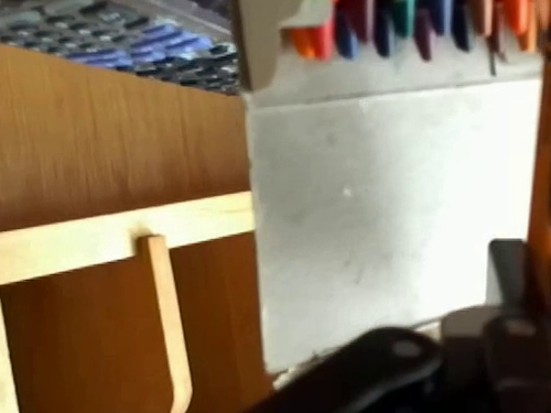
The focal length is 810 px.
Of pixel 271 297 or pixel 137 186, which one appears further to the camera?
pixel 137 186

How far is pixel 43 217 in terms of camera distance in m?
0.451

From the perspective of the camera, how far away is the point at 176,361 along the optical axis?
0.323 metres

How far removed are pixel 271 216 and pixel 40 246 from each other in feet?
0.515

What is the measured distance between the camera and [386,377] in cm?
11.1

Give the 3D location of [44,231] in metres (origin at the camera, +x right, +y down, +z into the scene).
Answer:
(-0.079, 0.009, 0.296)

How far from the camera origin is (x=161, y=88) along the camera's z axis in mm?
503

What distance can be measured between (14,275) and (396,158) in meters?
0.170

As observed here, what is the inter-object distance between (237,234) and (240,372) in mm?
67

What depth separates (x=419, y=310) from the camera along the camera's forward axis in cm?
17.6

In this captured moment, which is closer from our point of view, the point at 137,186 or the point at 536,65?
the point at 536,65

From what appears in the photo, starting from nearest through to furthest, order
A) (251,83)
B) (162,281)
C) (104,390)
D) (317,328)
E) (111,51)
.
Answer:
(251,83), (317,328), (111,51), (162,281), (104,390)

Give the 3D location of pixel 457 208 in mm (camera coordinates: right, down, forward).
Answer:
(40, 0, 172)

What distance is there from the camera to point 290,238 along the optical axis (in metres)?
0.162

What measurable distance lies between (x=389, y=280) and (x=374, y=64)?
4.6 cm

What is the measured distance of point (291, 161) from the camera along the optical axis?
157 mm

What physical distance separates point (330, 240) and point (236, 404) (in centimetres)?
25.0

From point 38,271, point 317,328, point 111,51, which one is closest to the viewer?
point 317,328

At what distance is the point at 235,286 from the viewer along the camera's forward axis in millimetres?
385

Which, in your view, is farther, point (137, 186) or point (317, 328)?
point (137, 186)

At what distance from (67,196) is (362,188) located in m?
0.324

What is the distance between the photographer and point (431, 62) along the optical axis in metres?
0.158

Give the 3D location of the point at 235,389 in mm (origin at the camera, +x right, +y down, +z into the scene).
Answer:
(-18, 88, 395)
